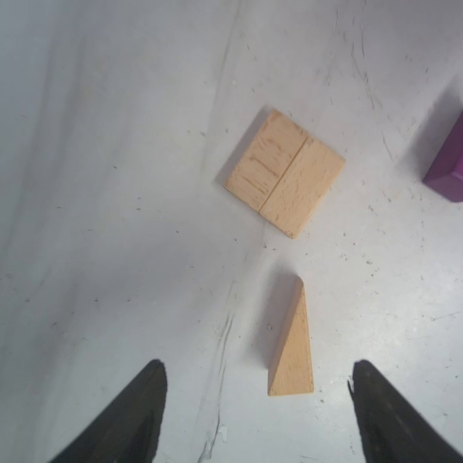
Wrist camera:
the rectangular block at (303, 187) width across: 0.028 meters
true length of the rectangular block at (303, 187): 0.057 meters
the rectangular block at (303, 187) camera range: 0.166 meters
